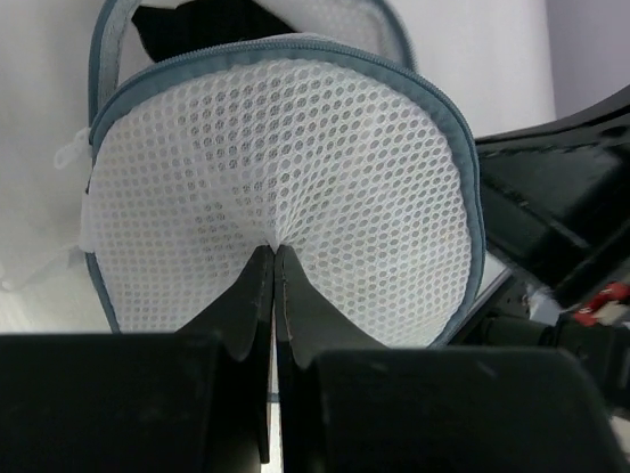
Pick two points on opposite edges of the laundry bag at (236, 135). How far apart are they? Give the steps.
Actual size ~ 12.8 cm
Endpoints: (87, 127), (474, 149)
Size in pixels = sqrt((474 - 87)**2 + (149 - 127)**2) = 388 px
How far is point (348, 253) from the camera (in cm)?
15.4
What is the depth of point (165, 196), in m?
0.143
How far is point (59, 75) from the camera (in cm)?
21.4
